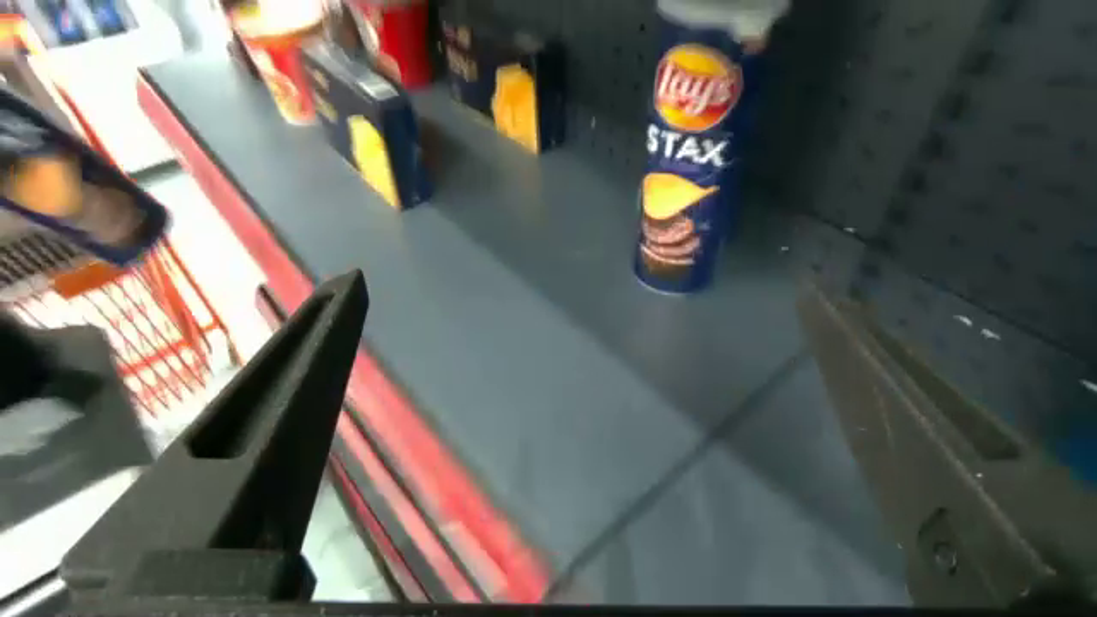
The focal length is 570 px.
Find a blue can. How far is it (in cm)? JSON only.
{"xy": [707, 79], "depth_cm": 32.1}
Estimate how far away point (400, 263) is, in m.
0.481
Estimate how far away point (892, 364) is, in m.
0.094
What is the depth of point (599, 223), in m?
0.514
